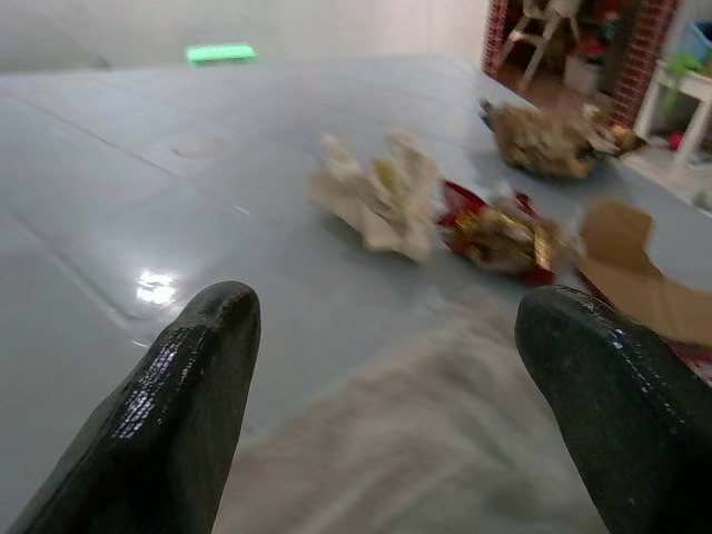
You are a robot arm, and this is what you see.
In this image, the depth of point [455, 394] is roughly 7 inches.
In this image, the depth of point [336, 166] is roughly 11 inches.
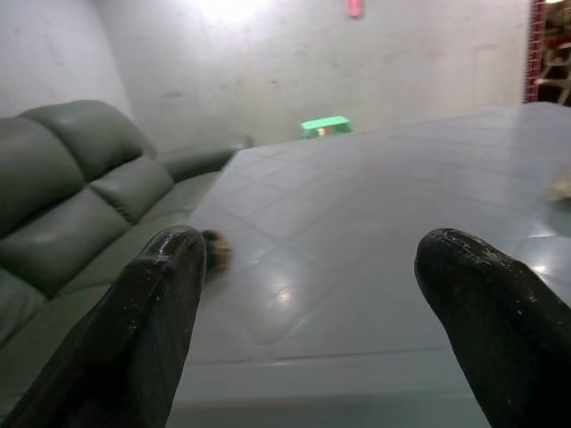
In this image, the depth of point [473, 124] is roughly 35 inches.
In this image, the depth of point [522, 269] is roughly 3 inches.
